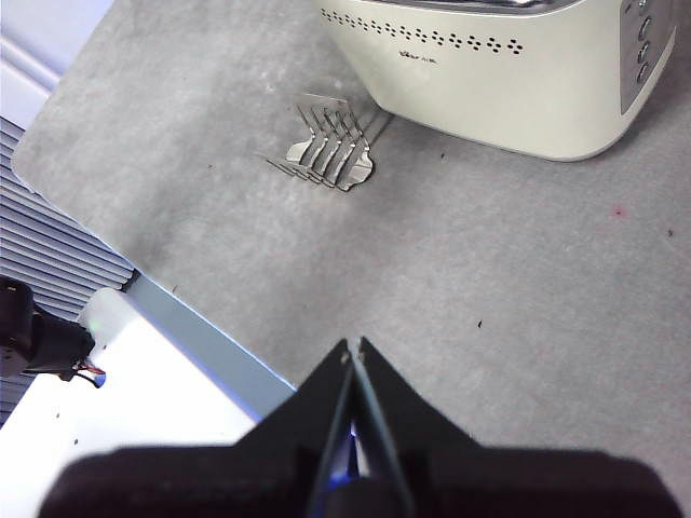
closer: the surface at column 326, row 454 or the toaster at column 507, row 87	The surface at column 326, row 454.
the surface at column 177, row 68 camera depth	71.9 cm.
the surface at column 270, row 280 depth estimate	50.2 cm.
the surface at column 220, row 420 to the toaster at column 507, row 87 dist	38.8 cm.
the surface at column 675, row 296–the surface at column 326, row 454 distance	34.0 cm.
